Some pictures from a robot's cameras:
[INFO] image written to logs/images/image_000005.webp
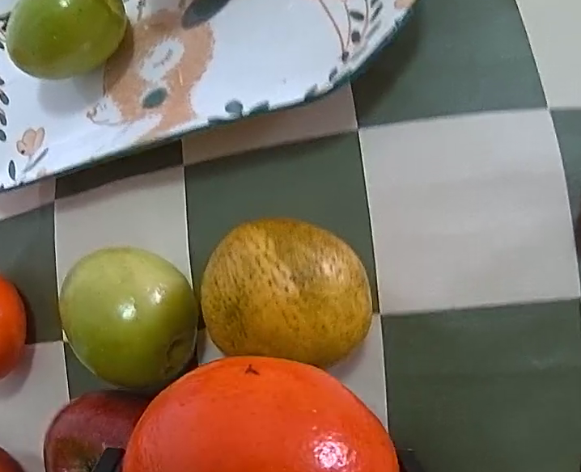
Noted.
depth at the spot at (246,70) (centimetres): 21.2
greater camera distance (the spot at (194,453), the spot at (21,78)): spot at (21,78)
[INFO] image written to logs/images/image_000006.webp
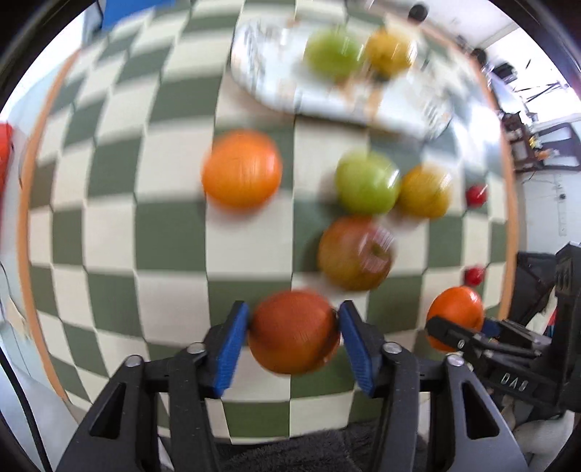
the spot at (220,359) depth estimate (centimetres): 7.4
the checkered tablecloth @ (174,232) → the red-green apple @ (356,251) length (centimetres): 17.6
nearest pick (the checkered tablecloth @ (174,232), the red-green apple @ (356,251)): red-green apple
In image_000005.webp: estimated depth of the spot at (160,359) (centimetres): 18.0
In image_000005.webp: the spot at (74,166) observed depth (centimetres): 21.3
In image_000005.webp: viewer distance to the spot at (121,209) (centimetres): 23.3
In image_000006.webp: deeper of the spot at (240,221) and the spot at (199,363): spot at (240,221)
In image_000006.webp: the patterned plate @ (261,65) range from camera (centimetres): 19.9
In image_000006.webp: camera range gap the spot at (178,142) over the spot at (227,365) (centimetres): 12.2
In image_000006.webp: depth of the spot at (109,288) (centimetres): 19.5
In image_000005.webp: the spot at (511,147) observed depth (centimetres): 18.3
